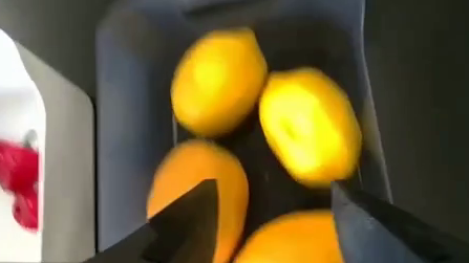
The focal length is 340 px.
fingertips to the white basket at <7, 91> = left by 19.4 cm / up by 0.1 cm / forward by 15.6 cm
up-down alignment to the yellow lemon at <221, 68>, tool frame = up by 2.7 cm
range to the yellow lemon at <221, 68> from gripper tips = 10.3 cm
